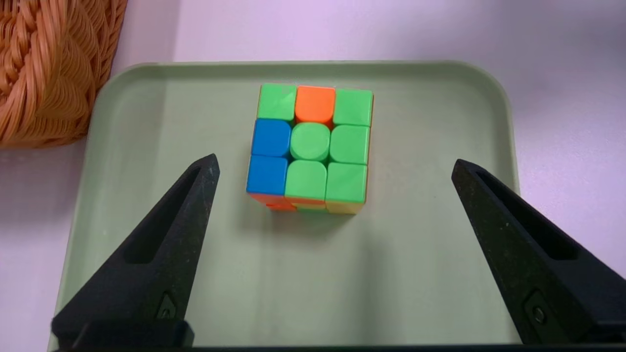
Find the depth of point (612, 125). Report lengths in inches. Just the number.
=> 7.7
whats closer to the camera point (507, 228) or point (86, 199)
=> point (507, 228)
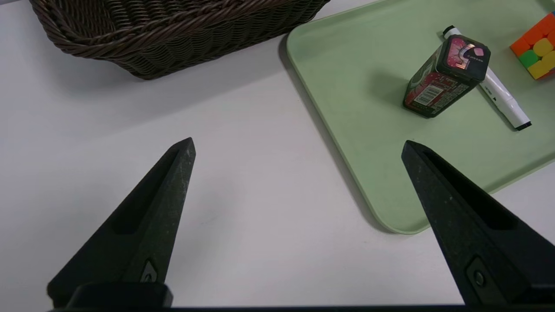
Find the depth of point (70, 225). Report lengths in inches. Just the number.
=> 10.3
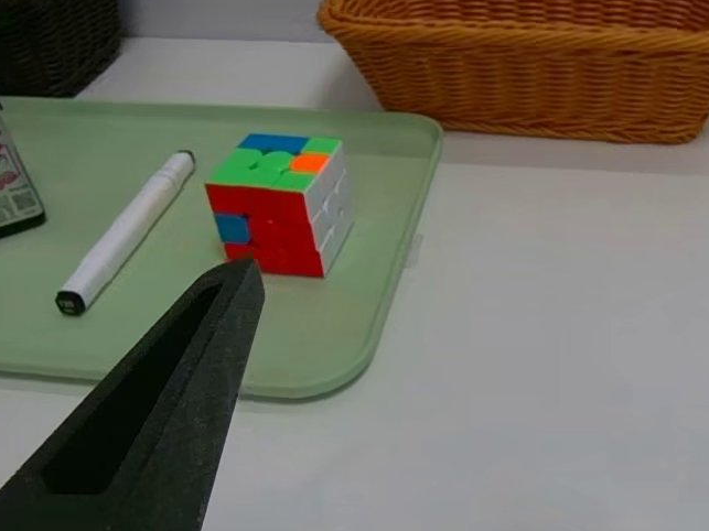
Find the depth of point (217, 141). Report lengths in inches. Just the number.
=> 21.1
